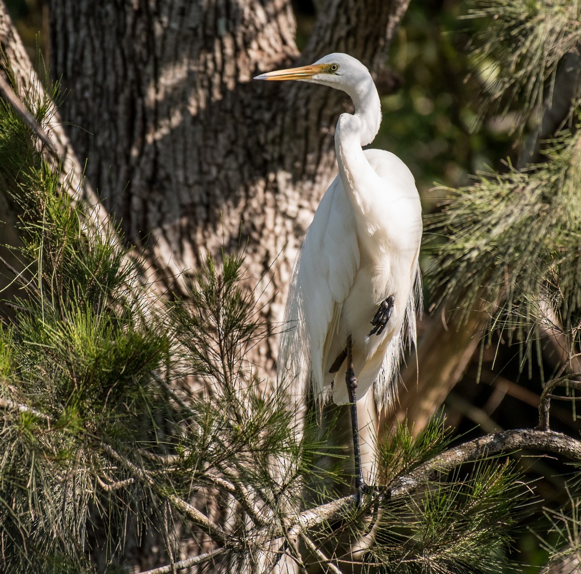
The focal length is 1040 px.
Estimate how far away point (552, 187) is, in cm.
115.5
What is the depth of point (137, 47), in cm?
181.9
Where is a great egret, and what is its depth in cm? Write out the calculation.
Position in the image: (355, 259)
Opposite edges: (359, 64), (359, 499)
Apparent size = 499 - 64 = 435 px
Real size ≈ 70.0 cm
Distance from the camera = focal length * real size / apparent size = 1040 * 70.0 / 435 = 167.4 cm
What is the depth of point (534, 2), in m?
1.307
